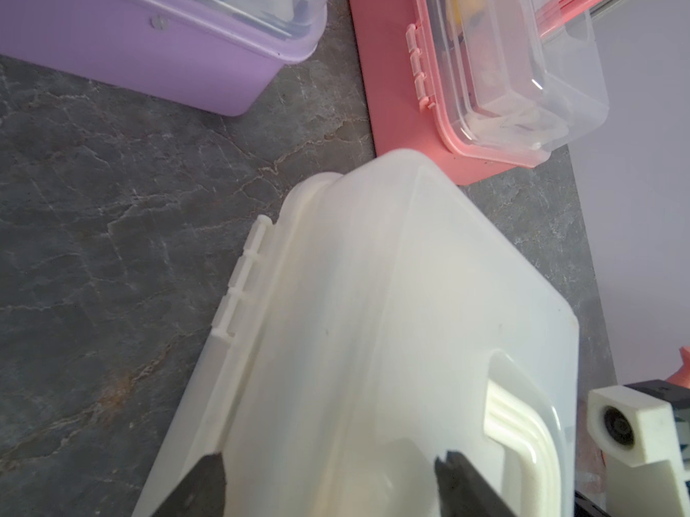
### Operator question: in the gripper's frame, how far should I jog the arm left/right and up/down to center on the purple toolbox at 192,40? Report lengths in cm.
You'd move 5.7 cm to the left and 10.8 cm up.

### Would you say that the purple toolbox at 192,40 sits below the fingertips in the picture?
No.

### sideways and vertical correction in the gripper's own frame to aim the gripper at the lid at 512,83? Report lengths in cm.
The in-plane displacement from the gripper axis to the lid at 512,83 amounts to 11.6 cm to the right and 9.4 cm up.

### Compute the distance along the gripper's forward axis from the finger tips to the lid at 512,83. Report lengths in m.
Approx. 0.178 m.

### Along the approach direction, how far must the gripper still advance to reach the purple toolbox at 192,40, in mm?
115 mm.

